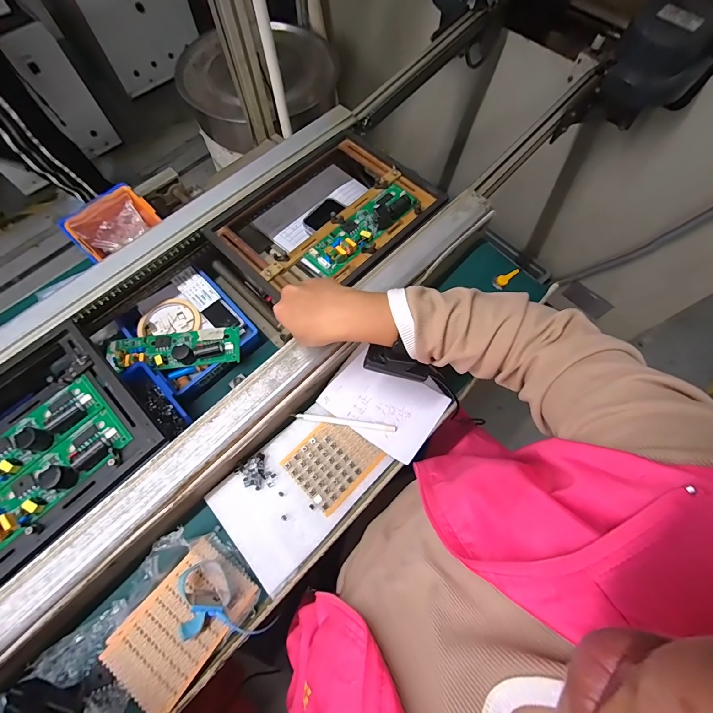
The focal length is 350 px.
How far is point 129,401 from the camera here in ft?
1.362

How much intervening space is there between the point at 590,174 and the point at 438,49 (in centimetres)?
50.2

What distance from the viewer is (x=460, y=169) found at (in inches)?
44.55

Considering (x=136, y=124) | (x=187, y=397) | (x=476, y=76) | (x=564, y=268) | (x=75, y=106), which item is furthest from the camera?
(x=136, y=124)

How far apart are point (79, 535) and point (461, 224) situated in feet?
1.962

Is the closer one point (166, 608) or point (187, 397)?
point (166, 608)

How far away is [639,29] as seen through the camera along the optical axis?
0.553m

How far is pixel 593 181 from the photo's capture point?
0.883 metres

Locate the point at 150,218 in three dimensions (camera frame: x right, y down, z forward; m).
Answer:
(-0.341, -0.229, 0.576)

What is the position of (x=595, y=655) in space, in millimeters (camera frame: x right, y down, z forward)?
(63, 79, 92)

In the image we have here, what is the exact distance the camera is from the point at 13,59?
1.329m

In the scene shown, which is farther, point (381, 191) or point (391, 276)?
point (381, 191)

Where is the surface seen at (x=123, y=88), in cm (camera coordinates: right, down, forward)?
(-129.2, -148.8, 193.4)

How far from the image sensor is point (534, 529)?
0.225m

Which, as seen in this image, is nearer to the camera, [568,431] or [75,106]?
[568,431]

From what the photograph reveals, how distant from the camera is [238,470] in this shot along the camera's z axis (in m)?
0.427

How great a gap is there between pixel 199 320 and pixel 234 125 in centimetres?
68.3

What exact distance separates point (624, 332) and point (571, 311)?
1051mm

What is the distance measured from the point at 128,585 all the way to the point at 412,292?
43.8 centimetres

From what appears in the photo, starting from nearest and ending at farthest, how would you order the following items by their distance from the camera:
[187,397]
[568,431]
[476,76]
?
[568,431]
[187,397]
[476,76]

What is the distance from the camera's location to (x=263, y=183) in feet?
1.861

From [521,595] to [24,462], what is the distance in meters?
0.515

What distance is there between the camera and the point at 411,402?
46.1 cm
